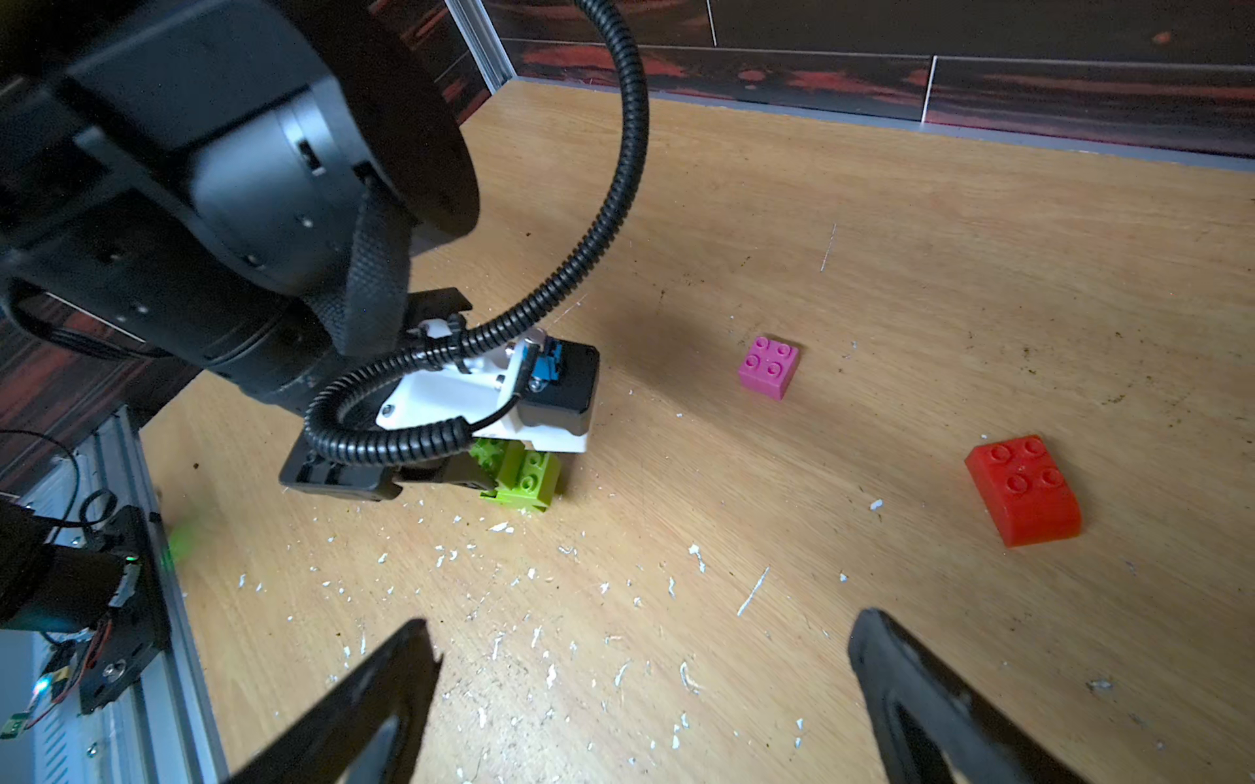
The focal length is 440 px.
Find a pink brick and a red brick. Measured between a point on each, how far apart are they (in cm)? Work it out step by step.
Pink brick: pixel (767, 368), depth ≈ 29.9 cm
Red brick: pixel (1023, 489), depth ≈ 22.2 cm
Gap across the image ≈ 12.2 cm
Depth gap = 29.9 - 22.2 = 7.7 cm
Distance = √(gap across the image² + depth gap²) = √(12.2² + 7.7²) = 14.4 cm
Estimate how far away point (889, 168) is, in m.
0.39
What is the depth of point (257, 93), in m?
0.11
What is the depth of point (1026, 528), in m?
0.22
